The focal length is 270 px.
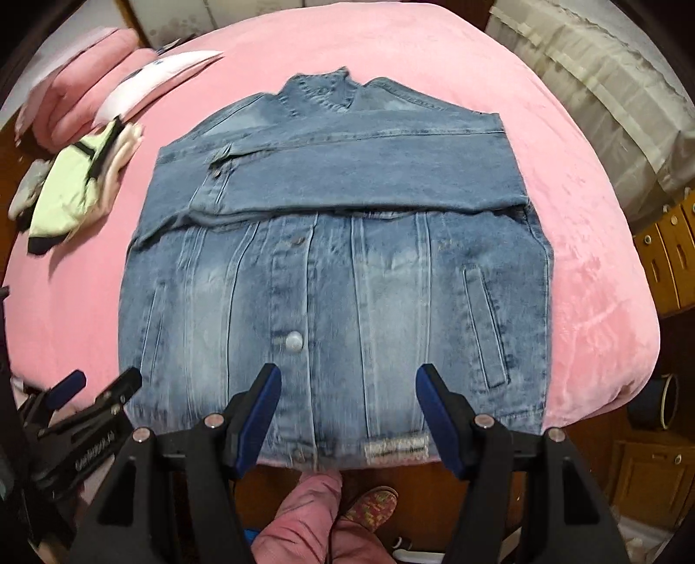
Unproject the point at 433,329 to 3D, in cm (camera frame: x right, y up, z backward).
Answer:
(7.7, -2.8, -23.8)

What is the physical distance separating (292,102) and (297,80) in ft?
0.252

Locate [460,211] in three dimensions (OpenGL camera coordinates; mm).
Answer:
(121, 96, -265)

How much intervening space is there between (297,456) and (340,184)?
0.291 metres

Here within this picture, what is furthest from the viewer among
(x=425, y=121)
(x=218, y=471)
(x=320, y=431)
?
(x=425, y=121)

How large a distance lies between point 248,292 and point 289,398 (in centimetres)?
11.0

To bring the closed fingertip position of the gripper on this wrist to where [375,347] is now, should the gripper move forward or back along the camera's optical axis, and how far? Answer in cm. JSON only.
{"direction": "forward", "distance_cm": 11.0}

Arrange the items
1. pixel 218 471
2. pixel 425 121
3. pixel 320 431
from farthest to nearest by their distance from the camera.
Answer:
pixel 425 121 > pixel 320 431 > pixel 218 471

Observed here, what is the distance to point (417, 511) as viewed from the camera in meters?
0.675

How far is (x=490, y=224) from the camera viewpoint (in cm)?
25.2

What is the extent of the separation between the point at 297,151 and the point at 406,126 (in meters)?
0.156

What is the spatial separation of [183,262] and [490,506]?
34.2cm

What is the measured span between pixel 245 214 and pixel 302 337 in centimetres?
16.2

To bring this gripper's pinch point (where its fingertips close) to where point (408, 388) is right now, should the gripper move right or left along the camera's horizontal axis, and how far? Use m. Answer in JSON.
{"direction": "right", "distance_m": 0.053}

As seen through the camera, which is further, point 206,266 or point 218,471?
point 206,266

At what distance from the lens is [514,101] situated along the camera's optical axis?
1.122 ft

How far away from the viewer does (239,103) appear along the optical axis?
352 millimetres

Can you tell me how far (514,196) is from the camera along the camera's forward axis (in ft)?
0.835

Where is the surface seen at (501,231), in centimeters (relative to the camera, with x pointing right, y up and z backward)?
(16.3, 7.3, -24.9)

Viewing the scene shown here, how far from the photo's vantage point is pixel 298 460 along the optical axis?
0.220 m

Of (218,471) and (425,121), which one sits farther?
(425,121)

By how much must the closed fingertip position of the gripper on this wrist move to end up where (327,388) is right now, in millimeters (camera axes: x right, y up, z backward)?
(-22, -45, -103)

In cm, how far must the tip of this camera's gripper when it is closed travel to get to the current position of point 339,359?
11.0

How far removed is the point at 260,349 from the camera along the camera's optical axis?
0.239 metres

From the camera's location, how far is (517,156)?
0.293m

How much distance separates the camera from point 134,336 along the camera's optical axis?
0.253 m
